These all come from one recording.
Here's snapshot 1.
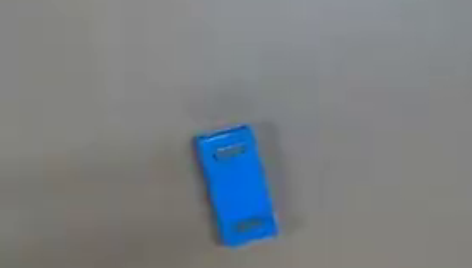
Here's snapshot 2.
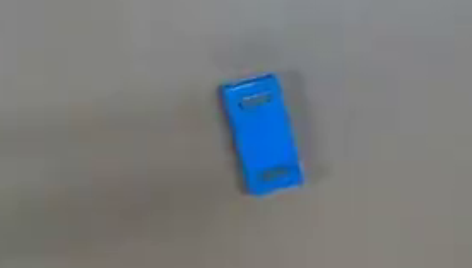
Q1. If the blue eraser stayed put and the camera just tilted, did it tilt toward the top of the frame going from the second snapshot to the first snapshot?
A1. yes

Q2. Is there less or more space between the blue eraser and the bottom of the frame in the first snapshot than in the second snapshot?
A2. less

